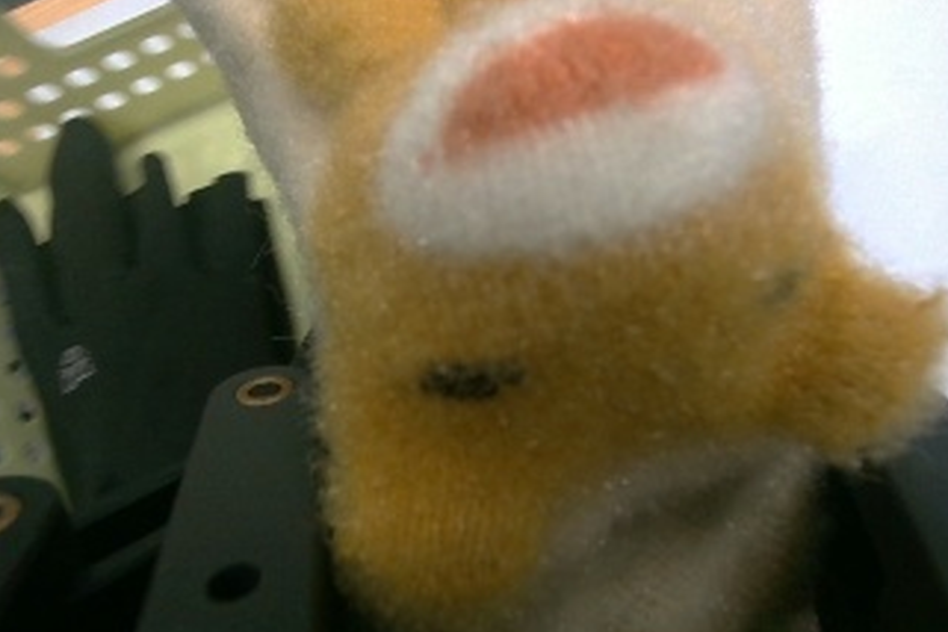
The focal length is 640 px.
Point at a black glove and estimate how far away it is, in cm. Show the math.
Pixel: (149, 296)
Opposite edges: (18, 338), (271, 256)
Size in pixels = sqrt((271 - 18)**2 + (338 - 256)**2) = 266 px
Real size ~ 9.2 cm
Depth = focal length * real size / size in pixels = 640 * 9.2 / 266 = 22.1 cm
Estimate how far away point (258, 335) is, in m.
0.207
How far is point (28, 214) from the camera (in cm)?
23.7
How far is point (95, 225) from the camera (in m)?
0.226
